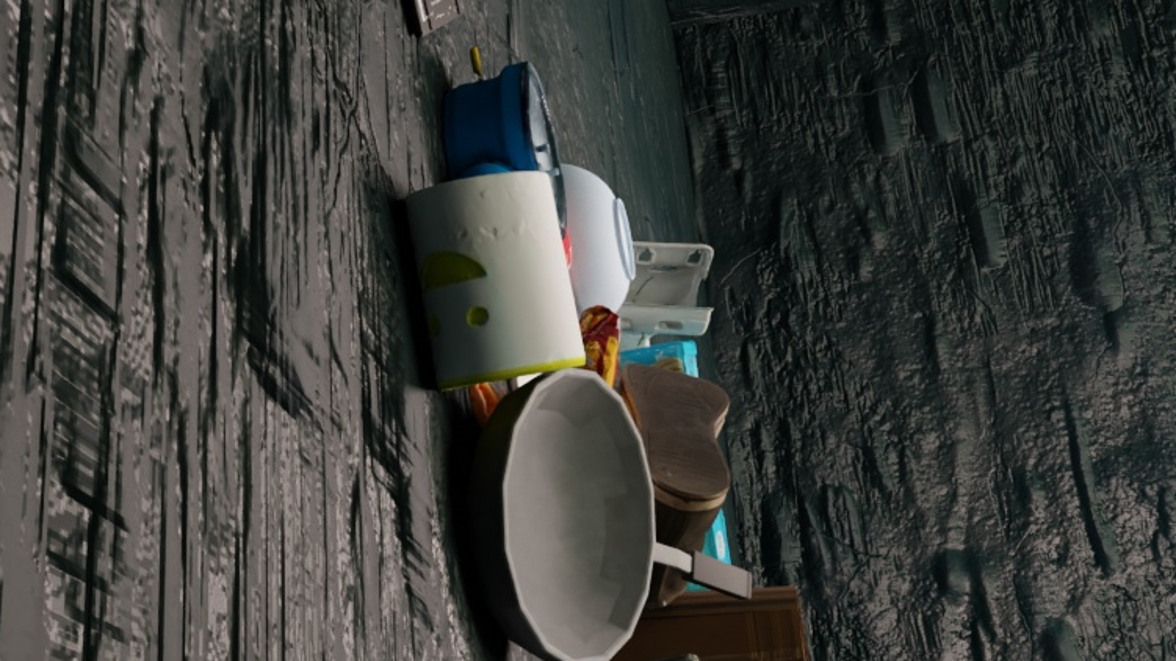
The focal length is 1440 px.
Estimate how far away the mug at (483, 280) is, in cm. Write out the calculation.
Endpoints: (476, 175), (511, 378)
Actual size ~ 11.2 cm
Apparent size = sqrt((511 - 476)**2 + (378 - 175)**2) = 206 px
Depth = focal length * actual size / apparent size = 1440 * 11.2 / 206 = 78.3 cm
